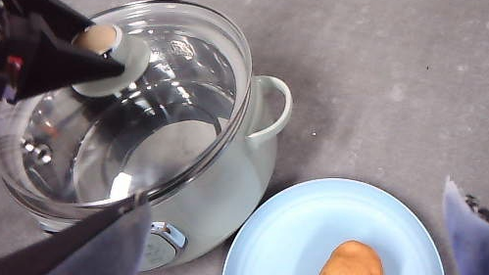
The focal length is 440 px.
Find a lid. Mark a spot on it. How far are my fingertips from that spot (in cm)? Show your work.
Where the fingertips would meet: at (299, 202), depth ~ 13.4 cm
Lid: at (74, 152), depth ~ 47.0 cm
Forward = object depth - fingertip depth = 47.0 - 13.4 = 33.6 cm
Right of the fingertips ~ -23.8 cm
Down from the fingertips ~ 1.1 cm
Total distance = sqrt(forward**2 + right**2 + down**2) = sqrt(33.6**2 + (-23.8)**2 + 1.1**2) = 41.2 cm
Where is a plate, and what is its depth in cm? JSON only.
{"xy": [279, 251], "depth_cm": 43.5}
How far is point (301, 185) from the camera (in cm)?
45.4
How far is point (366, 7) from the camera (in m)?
0.622
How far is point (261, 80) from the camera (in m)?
0.416
